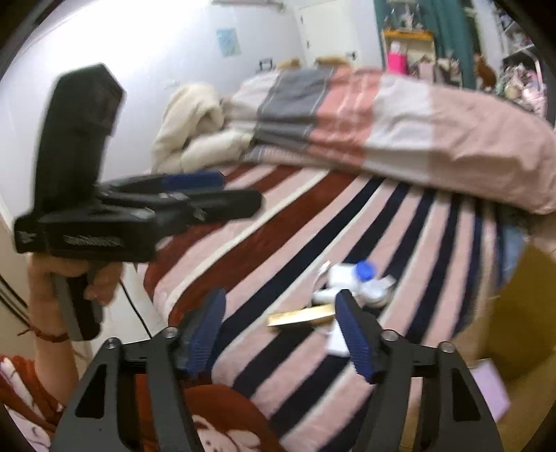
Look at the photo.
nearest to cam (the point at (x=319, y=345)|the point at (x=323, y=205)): point at (x=319, y=345)
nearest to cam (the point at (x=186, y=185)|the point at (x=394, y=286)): point at (x=186, y=185)
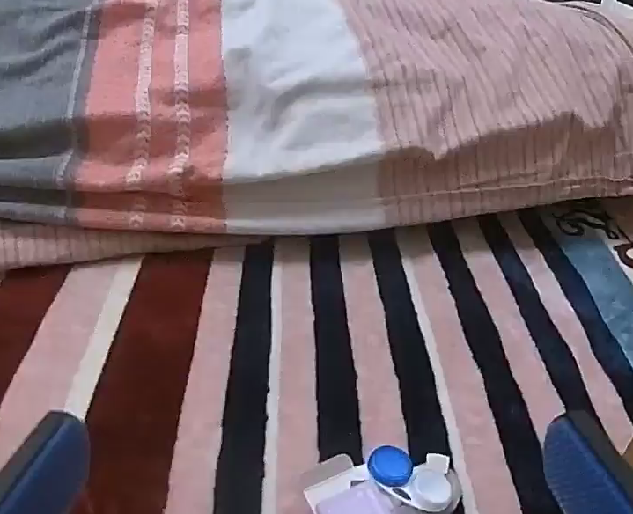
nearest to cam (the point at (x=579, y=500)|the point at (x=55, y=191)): point at (x=579, y=500)
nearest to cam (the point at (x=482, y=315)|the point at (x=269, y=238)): point at (x=482, y=315)
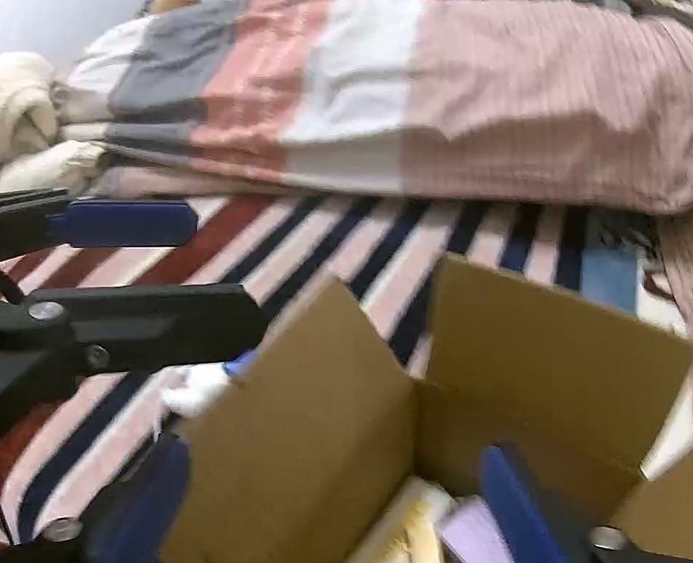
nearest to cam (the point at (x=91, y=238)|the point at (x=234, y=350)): point at (x=234, y=350)
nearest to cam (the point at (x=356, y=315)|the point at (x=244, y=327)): point at (x=244, y=327)
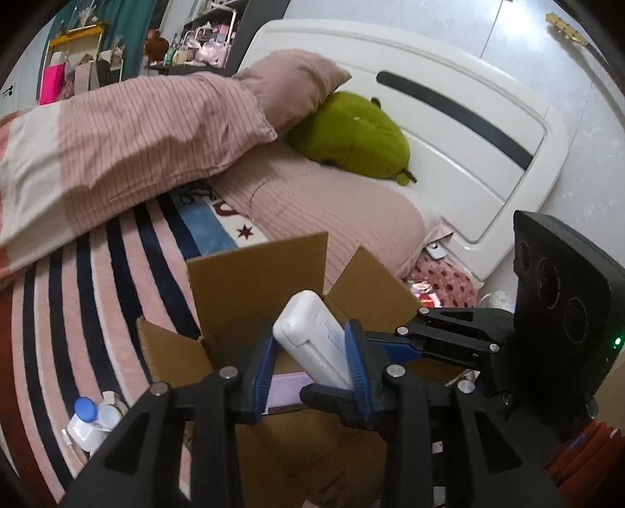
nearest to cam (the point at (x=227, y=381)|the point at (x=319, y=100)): point at (x=227, y=381)
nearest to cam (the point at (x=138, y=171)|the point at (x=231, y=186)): point at (x=138, y=171)
